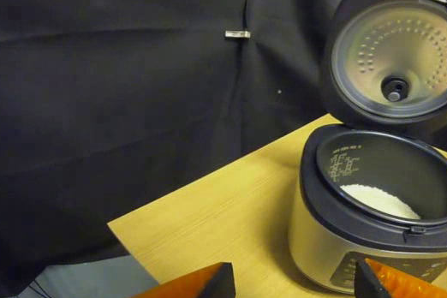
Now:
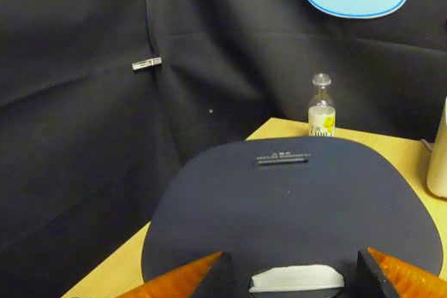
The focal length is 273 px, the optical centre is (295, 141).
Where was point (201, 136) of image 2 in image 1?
[264, 113]
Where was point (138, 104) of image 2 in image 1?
[217, 70]
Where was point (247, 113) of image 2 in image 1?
[311, 102]
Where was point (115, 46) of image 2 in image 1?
[215, 11]
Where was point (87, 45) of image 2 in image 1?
[191, 4]
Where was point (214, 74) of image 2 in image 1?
[295, 61]
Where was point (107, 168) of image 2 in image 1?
[172, 118]
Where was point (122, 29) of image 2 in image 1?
out of view
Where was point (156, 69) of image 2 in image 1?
[243, 42]
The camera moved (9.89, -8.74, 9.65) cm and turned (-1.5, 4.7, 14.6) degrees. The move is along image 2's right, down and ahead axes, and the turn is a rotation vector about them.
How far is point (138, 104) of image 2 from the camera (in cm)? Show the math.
Match in image 1: (217, 70)
Lens distortion: too large to triangulate
Estimated depth ≈ 79.8 cm
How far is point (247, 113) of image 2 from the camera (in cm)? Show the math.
Match in image 1: (311, 102)
Lens distortion: too large to triangulate
Estimated depth ≈ 86.6 cm
